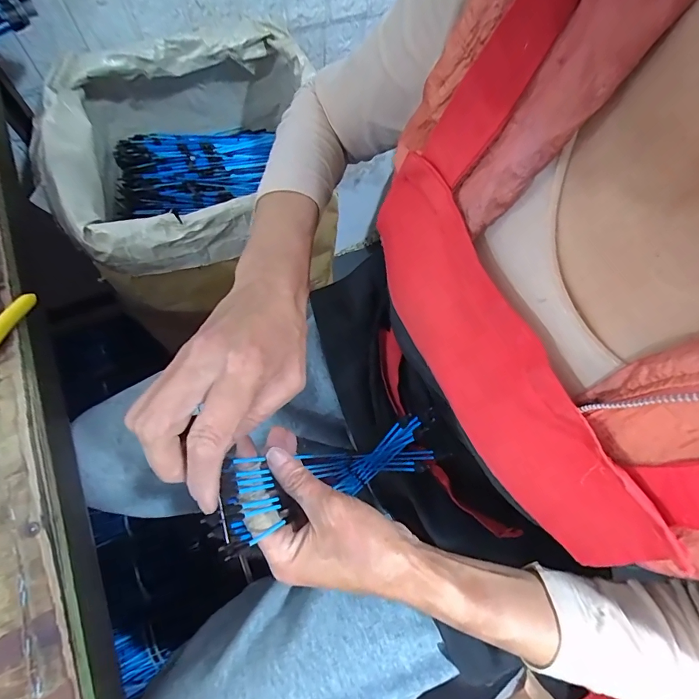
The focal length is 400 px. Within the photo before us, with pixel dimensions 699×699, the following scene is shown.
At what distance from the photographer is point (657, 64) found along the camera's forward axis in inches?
5.62

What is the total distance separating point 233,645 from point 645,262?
36.4 centimetres

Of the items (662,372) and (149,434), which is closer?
(662,372)

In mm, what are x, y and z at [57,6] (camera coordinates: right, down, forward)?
(-356, -417, 484)

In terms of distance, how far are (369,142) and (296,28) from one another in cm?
45.7

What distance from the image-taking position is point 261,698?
0.919ft

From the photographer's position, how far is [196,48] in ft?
1.741

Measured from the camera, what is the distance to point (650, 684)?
24.8cm

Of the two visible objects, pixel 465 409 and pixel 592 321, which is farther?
pixel 465 409

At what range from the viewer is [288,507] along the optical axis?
0.933ft

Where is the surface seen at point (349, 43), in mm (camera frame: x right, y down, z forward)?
(-1, -545, 709)

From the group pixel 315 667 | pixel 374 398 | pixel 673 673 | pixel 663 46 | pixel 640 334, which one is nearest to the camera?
pixel 663 46

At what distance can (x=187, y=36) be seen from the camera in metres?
0.535

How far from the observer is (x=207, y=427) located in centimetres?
20.0

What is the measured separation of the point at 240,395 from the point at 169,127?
653mm

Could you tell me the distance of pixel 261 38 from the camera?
575 mm

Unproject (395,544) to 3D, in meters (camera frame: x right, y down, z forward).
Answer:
(0.029, 0.121, 0.246)

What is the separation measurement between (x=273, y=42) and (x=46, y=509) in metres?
0.655

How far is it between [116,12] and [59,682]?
2.267 ft

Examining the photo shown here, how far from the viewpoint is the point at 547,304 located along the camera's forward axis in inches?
7.88

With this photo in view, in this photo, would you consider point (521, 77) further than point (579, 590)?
No

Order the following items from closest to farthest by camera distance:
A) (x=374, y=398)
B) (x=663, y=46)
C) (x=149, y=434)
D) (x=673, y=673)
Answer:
(x=663, y=46)
(x=149, y=434)
(x=673, y=673)
(x=374, y=398)

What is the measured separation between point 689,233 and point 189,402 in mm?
228
